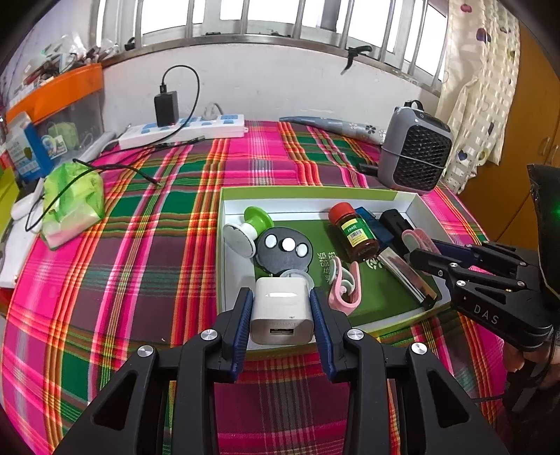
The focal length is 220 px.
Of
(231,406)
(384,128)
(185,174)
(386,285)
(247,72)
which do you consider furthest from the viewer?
(384,128)

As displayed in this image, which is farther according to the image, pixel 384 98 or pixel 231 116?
pixel 384 98

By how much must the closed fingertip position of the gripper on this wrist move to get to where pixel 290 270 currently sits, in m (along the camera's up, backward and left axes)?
(0.011, -0.027, -0.008)

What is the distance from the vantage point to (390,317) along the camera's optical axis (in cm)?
15.8

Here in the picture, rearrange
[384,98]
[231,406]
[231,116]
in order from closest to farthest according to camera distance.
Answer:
1. [231,406]
2. [231,116]
3. [384,98]

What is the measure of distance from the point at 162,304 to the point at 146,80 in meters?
0.567

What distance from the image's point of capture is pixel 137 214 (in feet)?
0.672

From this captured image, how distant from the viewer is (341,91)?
1.654 ft

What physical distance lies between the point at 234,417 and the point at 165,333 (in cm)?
7.7

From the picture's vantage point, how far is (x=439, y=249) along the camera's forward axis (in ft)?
0.534

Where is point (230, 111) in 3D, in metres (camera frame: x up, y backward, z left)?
(0.341, -0.498, 0.132)

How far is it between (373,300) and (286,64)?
0.573 meters

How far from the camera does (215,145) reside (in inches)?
12.91

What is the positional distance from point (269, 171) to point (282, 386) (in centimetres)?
24.7

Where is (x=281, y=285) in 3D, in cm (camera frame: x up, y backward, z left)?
(-2.5, -11.5, -0.1)

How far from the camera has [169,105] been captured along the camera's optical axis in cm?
30.0

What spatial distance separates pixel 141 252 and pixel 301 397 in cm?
18.2

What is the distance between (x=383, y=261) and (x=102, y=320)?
0.261m

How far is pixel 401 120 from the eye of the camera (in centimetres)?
22.3

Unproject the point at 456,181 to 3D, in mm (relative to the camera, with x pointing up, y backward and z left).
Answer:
(257, -714, -808)

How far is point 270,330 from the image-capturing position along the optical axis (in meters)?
0.103

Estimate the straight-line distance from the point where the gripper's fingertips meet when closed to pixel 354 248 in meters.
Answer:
0.081

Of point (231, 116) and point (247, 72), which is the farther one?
point (247, 72)

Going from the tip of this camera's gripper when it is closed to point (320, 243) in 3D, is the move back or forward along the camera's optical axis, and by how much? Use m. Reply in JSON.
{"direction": "forward", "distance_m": 0.073}

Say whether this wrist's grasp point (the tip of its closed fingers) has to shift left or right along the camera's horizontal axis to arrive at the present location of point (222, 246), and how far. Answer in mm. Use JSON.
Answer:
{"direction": "left", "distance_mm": 45}

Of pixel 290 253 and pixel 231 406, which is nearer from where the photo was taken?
pixel 231 406

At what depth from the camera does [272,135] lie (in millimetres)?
381
